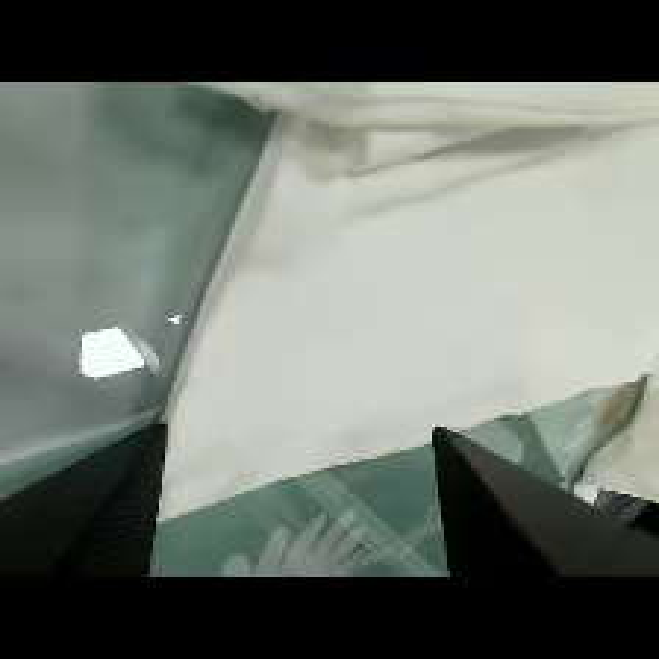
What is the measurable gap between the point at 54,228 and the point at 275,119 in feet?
0.166

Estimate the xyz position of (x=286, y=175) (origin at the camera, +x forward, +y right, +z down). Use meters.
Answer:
(0.158, -0.004, -0.037)

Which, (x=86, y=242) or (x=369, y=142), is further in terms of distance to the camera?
(x=369, y=142)

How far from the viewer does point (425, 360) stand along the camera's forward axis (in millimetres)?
243

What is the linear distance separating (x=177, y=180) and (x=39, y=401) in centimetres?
5.3

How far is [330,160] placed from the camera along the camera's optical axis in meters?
0.165

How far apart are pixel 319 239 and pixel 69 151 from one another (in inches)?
2.83

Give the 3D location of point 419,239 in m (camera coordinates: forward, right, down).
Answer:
(0.206, 0.033, -0.029)

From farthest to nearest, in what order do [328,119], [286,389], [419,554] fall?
[419,554] → [286,389] → [328,119]

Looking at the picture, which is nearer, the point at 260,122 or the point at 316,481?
the point at 260,122

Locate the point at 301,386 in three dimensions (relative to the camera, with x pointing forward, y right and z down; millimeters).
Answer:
(203, -1, 13)

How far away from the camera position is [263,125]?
0.145 metres

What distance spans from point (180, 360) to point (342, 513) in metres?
0.118

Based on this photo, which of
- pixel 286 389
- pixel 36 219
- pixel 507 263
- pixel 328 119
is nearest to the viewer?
pixel 36 219

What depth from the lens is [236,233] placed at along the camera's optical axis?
0.156 metres

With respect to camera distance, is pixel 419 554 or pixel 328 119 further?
pixel 419 554

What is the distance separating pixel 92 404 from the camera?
0.503ft

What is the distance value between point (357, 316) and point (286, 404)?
33mm

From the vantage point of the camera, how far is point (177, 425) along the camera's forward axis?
6.94 inches

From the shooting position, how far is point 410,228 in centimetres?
20.0

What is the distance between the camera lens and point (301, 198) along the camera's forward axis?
0.166 meters

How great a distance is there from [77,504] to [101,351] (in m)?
0.070

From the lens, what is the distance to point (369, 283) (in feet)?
0.657
